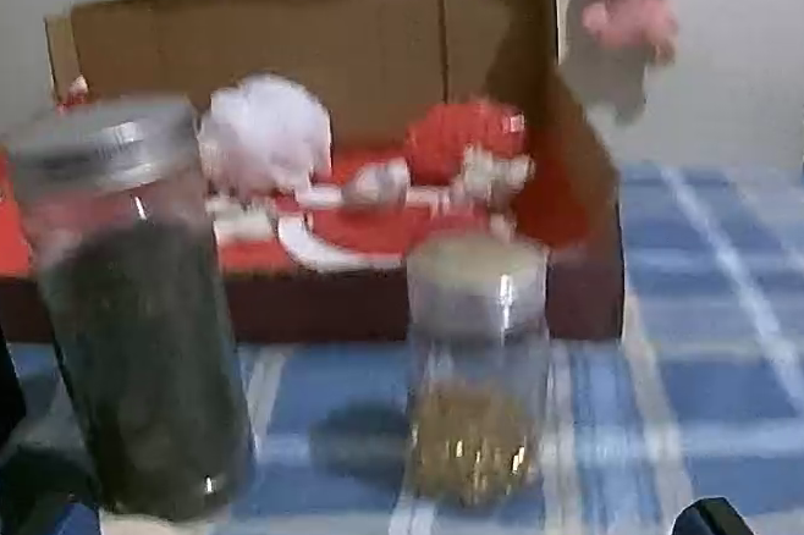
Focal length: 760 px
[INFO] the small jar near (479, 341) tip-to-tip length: 9cm.
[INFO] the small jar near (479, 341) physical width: 4cm.
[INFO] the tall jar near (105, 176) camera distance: 18cm.
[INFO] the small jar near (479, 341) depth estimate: 21cm.
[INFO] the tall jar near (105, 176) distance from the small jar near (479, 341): 11cm.
